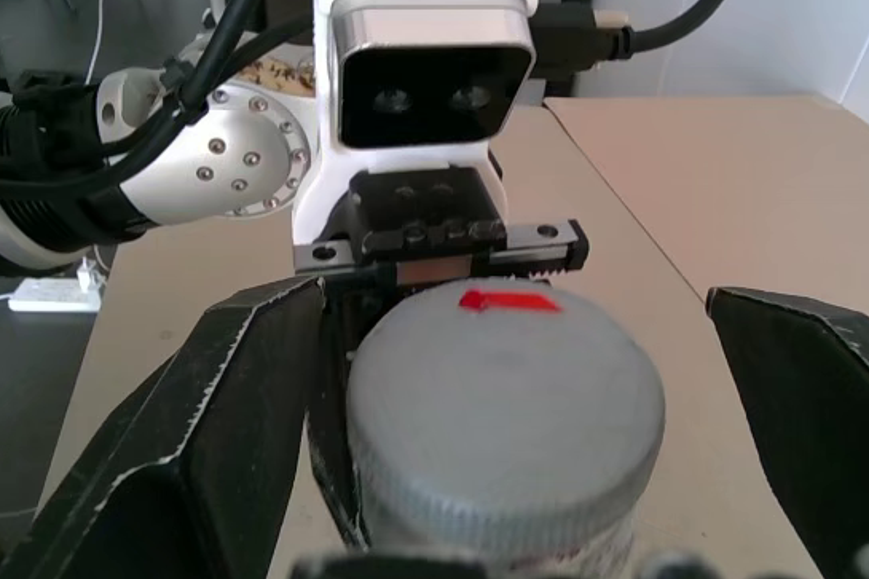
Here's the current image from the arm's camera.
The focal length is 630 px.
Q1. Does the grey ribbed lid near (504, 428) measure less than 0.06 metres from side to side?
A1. yes

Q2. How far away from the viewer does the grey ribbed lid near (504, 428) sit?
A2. Around 8.4 centimetres.

